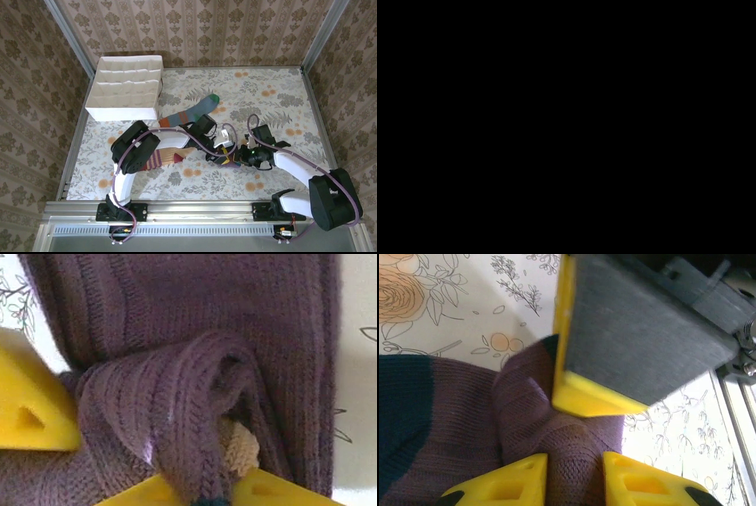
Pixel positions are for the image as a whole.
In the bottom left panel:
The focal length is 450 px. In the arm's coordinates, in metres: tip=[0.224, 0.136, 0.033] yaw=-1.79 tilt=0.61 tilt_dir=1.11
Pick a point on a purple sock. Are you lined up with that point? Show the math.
Purple sock: pixel (168, 276)
Going straight down, the gripper lands at: (266, 434)
Offset right in the picture ≈ -0.021 m
Offset up in the picture ≈ 0.042 m
Picture right, in the arm's axes = (cos(yaw), sin(yaw)) = (cos(-1.79), sin(-1.79)) = (-0.217, -0.976)
Picture up, in the arm's axes = (-sin(yaw), cos(yaw)) = (0.976, -0.217)
Move = offset right × picture right + offset up × picture up = -0.021 × (-0.217, -0.976) + 0.042 × (0.976, -0.217) = (0.046, 0.011) m
Goal = tip + move = (0.224, 0.136) + (0.046, 0.011) = (0.270, 0.147) m
Length of the move = √(0.046² + 0.011²) = 0.047 m
Lined up (within 0.02 m)? 0.047 ≥ 0.02, so no
